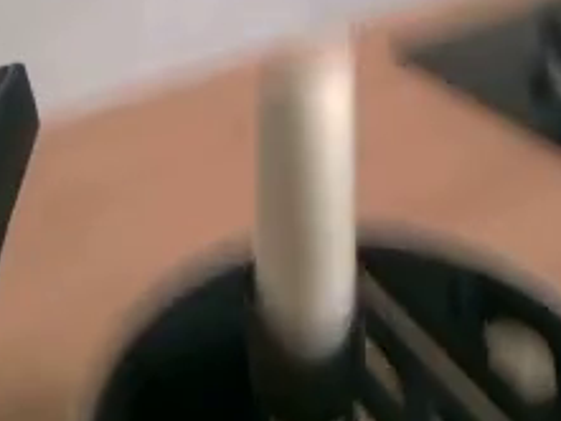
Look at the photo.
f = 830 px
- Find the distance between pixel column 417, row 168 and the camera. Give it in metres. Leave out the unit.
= 0.615
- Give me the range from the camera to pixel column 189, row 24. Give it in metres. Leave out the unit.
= 0.752
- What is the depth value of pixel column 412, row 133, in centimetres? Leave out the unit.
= 64.0
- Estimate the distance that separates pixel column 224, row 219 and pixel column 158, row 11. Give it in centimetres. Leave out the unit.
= 23.5
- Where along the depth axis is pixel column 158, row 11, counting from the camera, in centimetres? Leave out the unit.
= 72.4
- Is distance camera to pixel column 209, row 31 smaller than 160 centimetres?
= yep
